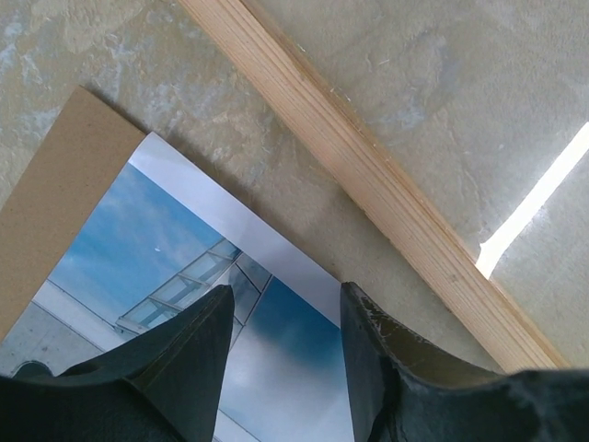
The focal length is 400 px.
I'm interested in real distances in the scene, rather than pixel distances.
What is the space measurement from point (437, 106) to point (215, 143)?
0.08m

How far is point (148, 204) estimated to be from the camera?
6.01 inches

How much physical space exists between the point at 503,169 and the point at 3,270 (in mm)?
203

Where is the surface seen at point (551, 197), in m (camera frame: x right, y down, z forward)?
(0.095, -0.009, 0.142)

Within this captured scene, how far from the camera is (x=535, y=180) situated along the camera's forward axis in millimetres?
142

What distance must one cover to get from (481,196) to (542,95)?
4.1cm

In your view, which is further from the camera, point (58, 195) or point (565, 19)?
point (58, 195)

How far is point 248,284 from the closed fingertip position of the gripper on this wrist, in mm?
16

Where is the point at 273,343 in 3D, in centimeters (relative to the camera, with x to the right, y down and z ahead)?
(-0.8, 4.9, 15.8)

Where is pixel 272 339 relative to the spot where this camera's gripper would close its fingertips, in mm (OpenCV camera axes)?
(-6, 21, 10)

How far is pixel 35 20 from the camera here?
15.2 centimetres

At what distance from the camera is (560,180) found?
5.55 inches

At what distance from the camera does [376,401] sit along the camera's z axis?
0.259 ft

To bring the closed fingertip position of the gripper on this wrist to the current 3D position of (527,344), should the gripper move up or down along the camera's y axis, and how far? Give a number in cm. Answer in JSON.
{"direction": "down", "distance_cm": 2.1}

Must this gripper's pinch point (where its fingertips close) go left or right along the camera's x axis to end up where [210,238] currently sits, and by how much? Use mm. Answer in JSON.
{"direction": "left", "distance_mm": 29}

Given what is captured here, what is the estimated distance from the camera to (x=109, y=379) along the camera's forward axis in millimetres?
62

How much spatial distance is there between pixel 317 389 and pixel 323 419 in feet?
0.04

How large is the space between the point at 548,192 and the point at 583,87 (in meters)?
0.04

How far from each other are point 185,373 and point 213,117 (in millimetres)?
98

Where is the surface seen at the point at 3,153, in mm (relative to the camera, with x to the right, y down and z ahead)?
(-117, -27, 162)

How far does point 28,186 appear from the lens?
6.31 inches

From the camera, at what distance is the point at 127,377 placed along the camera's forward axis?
6.6 centimetres

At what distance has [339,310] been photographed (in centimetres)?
15.4
